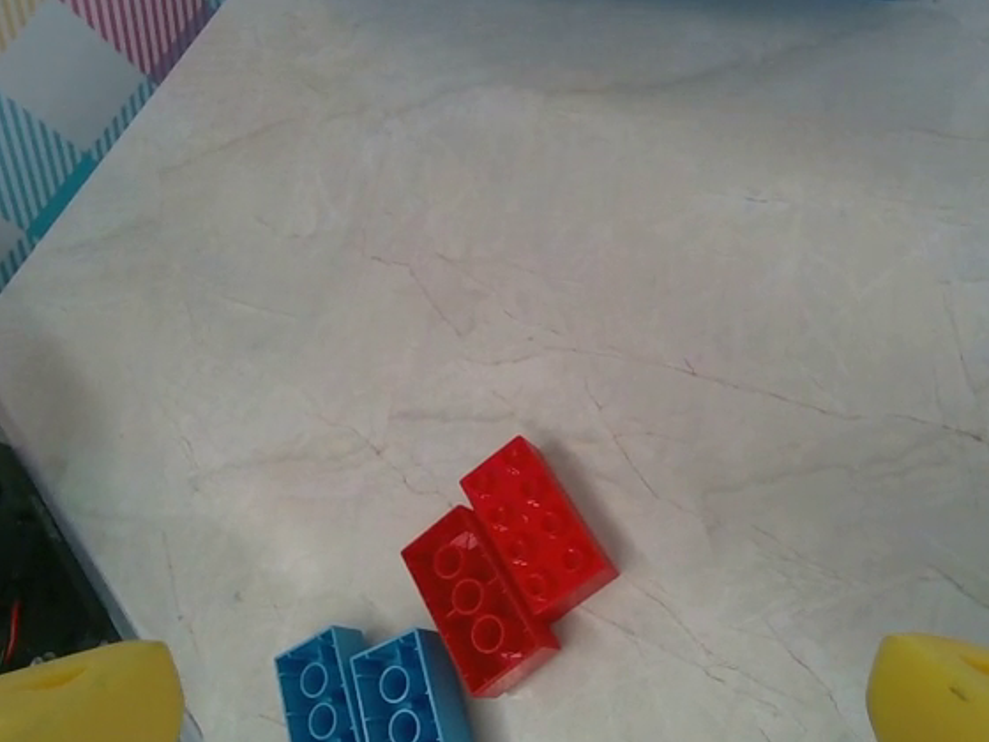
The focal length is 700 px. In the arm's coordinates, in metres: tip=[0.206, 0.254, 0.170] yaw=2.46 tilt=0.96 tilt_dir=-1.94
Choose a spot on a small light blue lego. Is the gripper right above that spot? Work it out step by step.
Small light blue lego: at (410, 702)
Where the gripper would land: (719, 709)
Error right in the image ≈ -0.108 m
Error up in the image ≈ 0.004 m
Image right, in the arm's axes = (cos(yaw), sin(yaw)) = (cos(2.46), sin(2.46)) = (-0.777, 0.630)
Image up, in the arm's axes = (-sin(yaw), cos(yaw)) = (-0.630, -0.777)
Move = error right * image right + error up * image up = -0.108 * (-0.777, 0.630) + 0.004 * (-0.630, -0.777) = (0.081, -0.071) m
New position = tip + move = (0.206, 0.254) + (0.081, -0.071) = (0.287, 0.183) m
Length of the move = sqrt(0.081^2 + (-0.071)^2) = 0.108 m
Lined up (within 0.02 m)? 0.108 >= 0.02, so no
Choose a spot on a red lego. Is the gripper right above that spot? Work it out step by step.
Red lego: at (551, 555)
Where the gripper would land: (719, 709)
Error right in the image ≈ -0.050 m
Error up in the image ≈ 0.052 m
Image right, in the arm's axes = (cos(yaw), sin(yaw)) = (cos(2.46), sin(2.46)) = (-0.777, 0.630)
Image up, in the arm's axes = (-sin(yaw), cos(yaw)) = (-0.630, -0.777)
Move = error right * image right + error up * image up = -0.050 * (-0.777, 0.630) + 0.052 * (-0.630, -0.777) = (0.006, -0.072) m
New position = tip + move = (0.206, 0.254) + (0.006, -0.072) = (0.212, 0.182) m
Length of the move = sqrt(0.006^2 + (-0.072)^2) = 0.072 m
Lined up (within 0.02 m)? 0.072 >= 0.02, so no
